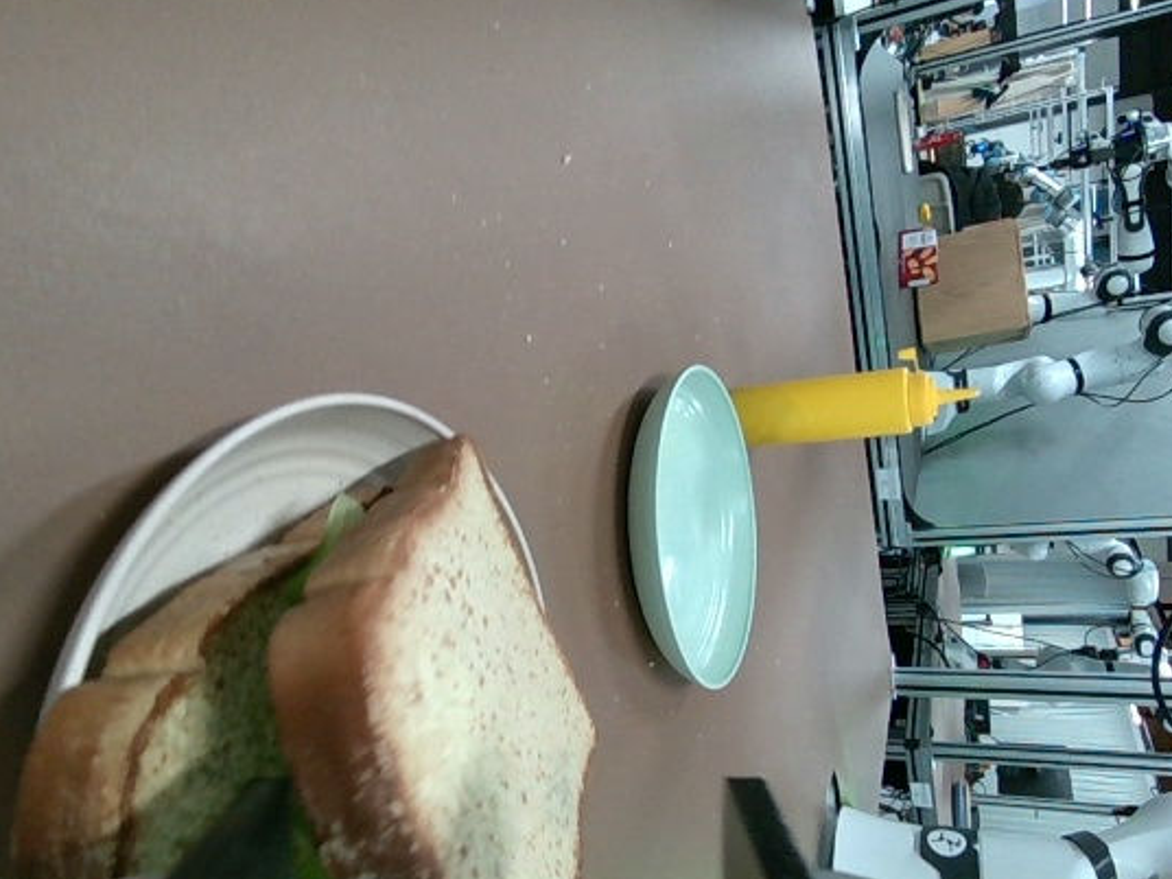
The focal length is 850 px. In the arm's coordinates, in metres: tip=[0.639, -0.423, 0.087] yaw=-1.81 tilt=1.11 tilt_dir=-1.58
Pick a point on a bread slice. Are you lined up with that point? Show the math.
Bread slice: at (436, 731)
Going straight down, the gripper lands at: (455, 797)
Offset right in the picture ≈ -0.002 m
Offset up in the picture ≈ 0.013 m
Picture right, in the arm's axes = (cos(yaw), sin(yaw)) = (cos(-1.81), sin(-1.81)) = (-0.237, -0.972)
Picture up, in the arm's axes = (-sin(yaw), cos(yaw)) = (0.972, -0.237)
Move = offset right × picture right + offset up × picture up = -0.002 × (-0.237, -0.972) + 0.013 × (0.972, -0.237) = (0.013, -0.001) m
Goal = tip + move = (0.639, -0.423) + (0.013, -0.001) = (0.652, -0.424) m
Distance to move = √(0.013² + (-0.001)²) = 0.013 m
Lined up (within 0.02 m)? 0.013 < 0.02, so yes
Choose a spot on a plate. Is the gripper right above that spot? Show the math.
Plate: at (694, 545)
Going straight down, the gripper lands at: (455, 797)
Offset right in the picture ≈ 0.393 m
Offset up in the picture ≈ 0.066 m
Picture right, in the arm's axes = (cos(yaw), sin(yaw)) = (cos(-1.81), sin(-1.81)) = (-0.237, -0.972)
Picture up, in the arm's axes = (-sin(yaw), cos(yaw)) = (0.972, -0.237)
Move = offset right × picture right + offset up × picture up = 0.393 × (-0.237, -0.972) + 0.066 × (0.972, -0.237) = (-0.029, -0.398) m
Goal = tip + move = (0.639, -0.423) + (-0.029, -0.398) = (0.610, -0.821) m
Distance to move = √((-0.029)² + (-0.398)²) = 0.399 m
Lined up (within 0.02 m)? 0.399 ≥ 0.02, so no
